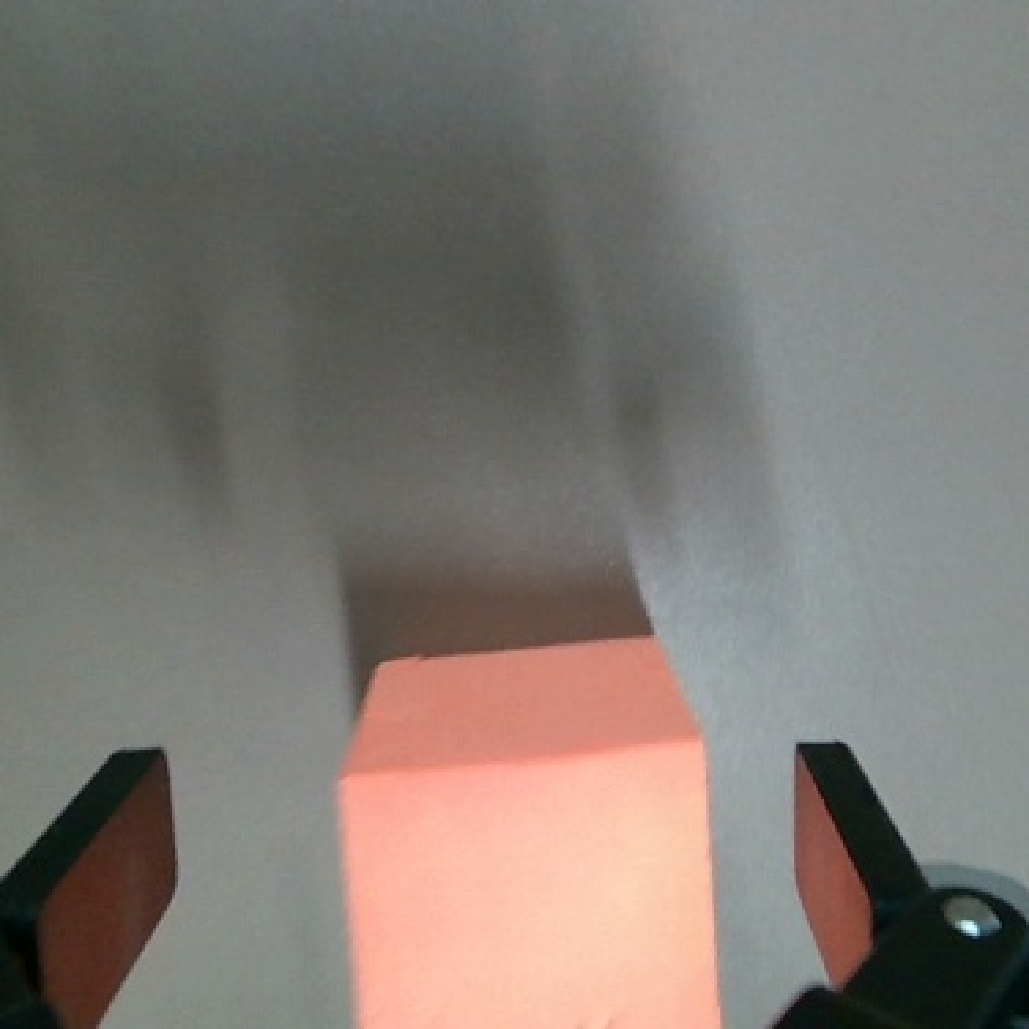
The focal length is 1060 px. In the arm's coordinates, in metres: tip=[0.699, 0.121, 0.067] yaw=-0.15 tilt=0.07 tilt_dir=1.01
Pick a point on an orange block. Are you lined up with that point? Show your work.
Orange block: pixel (524, 789)
Spot straight below the gripper: (495, 631)
Gap right in the picture ≈ 0.006 m
Gap up in the picture ≈ -0.012 m
Picture right, in the arm's axes = (cos(yaw), sin(yaw)) = (cos(-0.15), sin(-0.15)) = (0.989, -0.149)
Picture up, in the arm's axes = (-sin(yaw), cos(yaw)) = (0.149, 0.989)
Move = gap right · picture right + gap up · picture up = 0.006 · (0.989, -0.149) + (-0.012) · (0.149, 0.989) = (0.004, -0.013) m
Target = tip + move = (0.699, 0.121) + (0.004, -0.013) = (0.703, 0.108) m
Length of the move = √(0.004² + (-0.013)²) = 0.014 m
Lined up (within 0.02 m)? 0.014 < 0.02, so yes
